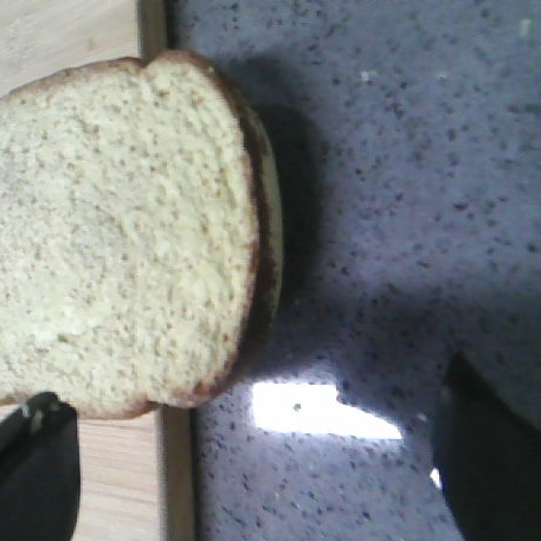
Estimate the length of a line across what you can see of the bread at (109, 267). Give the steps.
Physical span ≈ 11.1 cm
Edges: (100, 62), (116, 417)
Span in the image = √((116 - 100)² + (417 - 62)²) = 355 px
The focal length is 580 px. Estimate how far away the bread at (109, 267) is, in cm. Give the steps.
Depth = focal length · physical span / span in the image = 580 · 11.1 / 355 = 18.1 cm
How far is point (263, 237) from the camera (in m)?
0.159
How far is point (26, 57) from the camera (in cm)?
23.6
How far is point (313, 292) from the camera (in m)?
0.183
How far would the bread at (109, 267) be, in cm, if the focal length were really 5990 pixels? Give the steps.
Depth = focal length · physical span / span in the image = 5990 · 11.1 / 355 = 187.3 cm
